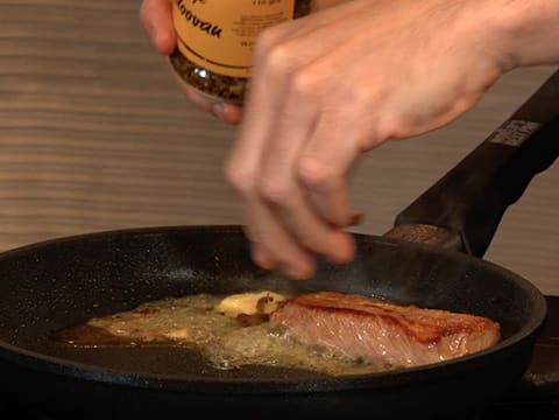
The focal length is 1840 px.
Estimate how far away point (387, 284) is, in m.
1.00
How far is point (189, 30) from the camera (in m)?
0.83
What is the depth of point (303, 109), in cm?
73.0
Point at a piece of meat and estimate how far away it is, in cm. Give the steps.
Position in the image: (384, 329)
Opposite edges: (270, 317), (496, 341)
Apparent span = sqrt((496 - 270)^2 + (341 - 317)^2) = 227 px
Actual span ≈ 11.0 cm
Distance = focal length * actual span / apparent span = 1840 * 11.0 / 227 = 89.2 cm
